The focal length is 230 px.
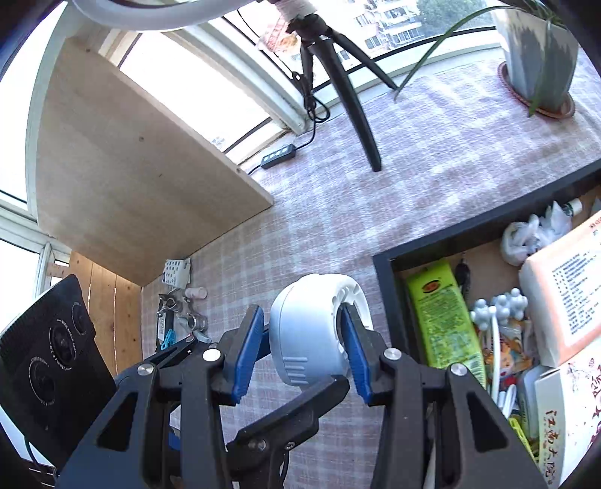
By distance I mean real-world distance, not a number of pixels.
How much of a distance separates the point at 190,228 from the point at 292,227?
18.8 centimetres

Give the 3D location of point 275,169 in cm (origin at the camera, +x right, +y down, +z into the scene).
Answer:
(-4.0, -12.5, 34.8)

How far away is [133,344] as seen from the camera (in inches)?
19.68

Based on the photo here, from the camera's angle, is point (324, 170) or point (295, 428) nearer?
point (295, 428)

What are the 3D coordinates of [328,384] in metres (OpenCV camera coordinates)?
(0.011, 0.057, 0.085)

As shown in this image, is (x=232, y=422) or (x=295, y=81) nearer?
(x=295, y=81)

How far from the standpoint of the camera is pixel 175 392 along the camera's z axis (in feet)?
0.204

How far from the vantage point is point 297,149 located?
332 mm

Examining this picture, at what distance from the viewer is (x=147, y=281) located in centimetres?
54.7

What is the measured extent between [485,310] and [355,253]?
14.4cm

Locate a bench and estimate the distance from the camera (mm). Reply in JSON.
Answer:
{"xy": [432, 151], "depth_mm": 212}

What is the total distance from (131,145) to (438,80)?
0.426 metres

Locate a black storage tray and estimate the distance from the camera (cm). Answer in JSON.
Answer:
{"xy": [385, 278], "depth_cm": 16.9}

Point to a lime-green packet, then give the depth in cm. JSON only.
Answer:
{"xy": [443, 312], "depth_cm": 15.1}

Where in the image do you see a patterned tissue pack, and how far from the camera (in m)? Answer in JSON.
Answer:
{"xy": [175, 273], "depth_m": 0.393}

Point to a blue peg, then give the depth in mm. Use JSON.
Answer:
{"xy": [168, 339], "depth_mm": 395}

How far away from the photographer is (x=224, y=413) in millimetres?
283

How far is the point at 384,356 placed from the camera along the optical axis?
7.6 centimetres

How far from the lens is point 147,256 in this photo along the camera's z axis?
1.425 feet

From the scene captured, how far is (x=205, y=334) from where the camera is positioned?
0.347 m

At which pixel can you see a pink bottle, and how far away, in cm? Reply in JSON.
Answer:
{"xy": [197, 292], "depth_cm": 35.7}

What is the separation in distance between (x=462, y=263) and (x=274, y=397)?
10.10 inches

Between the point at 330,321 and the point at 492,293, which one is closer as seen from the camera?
the point at 330,321
